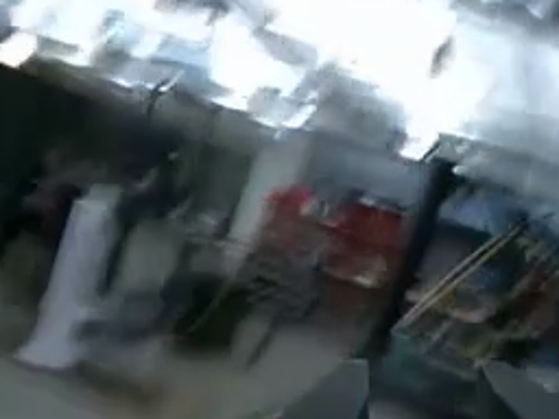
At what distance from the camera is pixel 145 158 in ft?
13.174

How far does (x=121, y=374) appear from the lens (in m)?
3.128

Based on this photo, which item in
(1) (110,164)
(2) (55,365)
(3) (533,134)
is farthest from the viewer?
(1) (110,164)

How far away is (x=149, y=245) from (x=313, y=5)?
4.796ft

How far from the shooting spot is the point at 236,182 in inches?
154.32

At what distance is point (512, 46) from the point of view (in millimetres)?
3196

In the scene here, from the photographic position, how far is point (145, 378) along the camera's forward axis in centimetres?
312.7

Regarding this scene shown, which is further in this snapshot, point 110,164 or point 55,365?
point 110,164

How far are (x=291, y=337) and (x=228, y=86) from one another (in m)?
1.422

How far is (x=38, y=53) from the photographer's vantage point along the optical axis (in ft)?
12.995

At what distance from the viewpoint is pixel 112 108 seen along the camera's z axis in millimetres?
4027

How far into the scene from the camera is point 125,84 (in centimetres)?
394.3

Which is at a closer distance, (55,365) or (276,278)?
(55,365)

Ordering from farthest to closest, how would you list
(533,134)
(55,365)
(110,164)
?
(110,164) → (533,134) → (55,365)

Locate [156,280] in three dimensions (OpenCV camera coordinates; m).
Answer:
(-0.631, 0.376, 3.752)

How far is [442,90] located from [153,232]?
1.641m

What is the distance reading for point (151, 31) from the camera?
3.901m

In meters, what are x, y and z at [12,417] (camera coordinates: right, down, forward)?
(-0.945, 0.745, 2.568)

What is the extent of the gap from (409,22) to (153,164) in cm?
156.7

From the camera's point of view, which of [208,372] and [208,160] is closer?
[208,372]

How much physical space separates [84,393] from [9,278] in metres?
1.446

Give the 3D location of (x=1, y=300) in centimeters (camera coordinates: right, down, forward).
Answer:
(-139.3, 46.6, 370.5)

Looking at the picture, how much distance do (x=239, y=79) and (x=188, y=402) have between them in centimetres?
175.2
